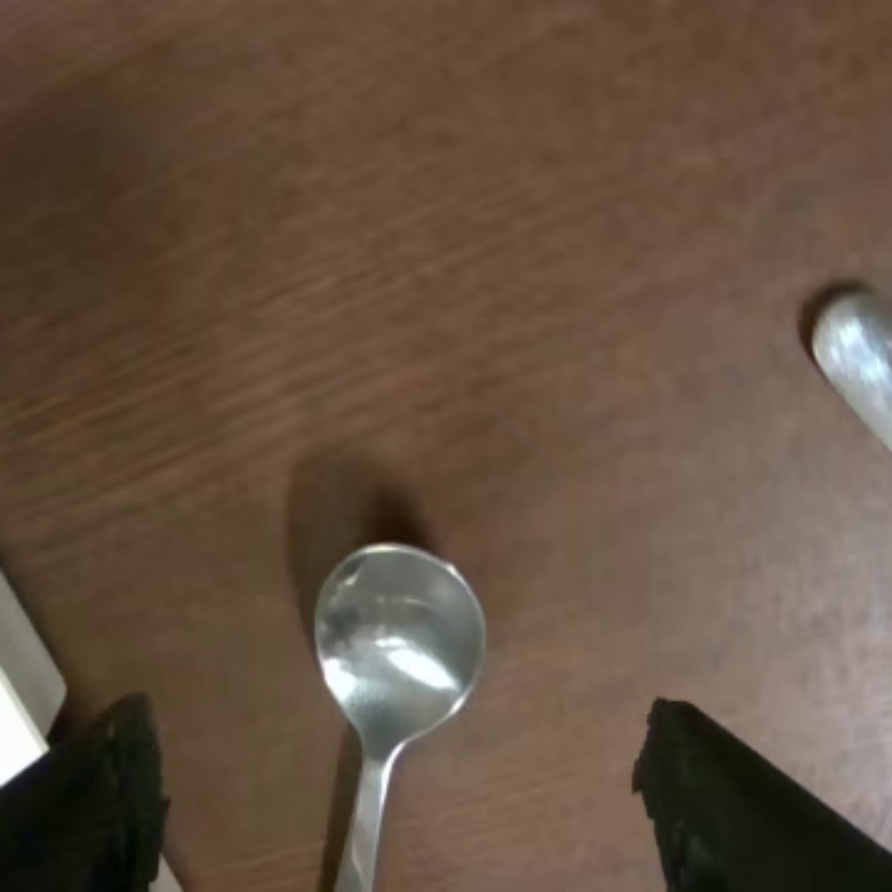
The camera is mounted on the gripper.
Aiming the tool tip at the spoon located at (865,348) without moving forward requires 10.1 centimeters to the right and 1.8 centimeters up.
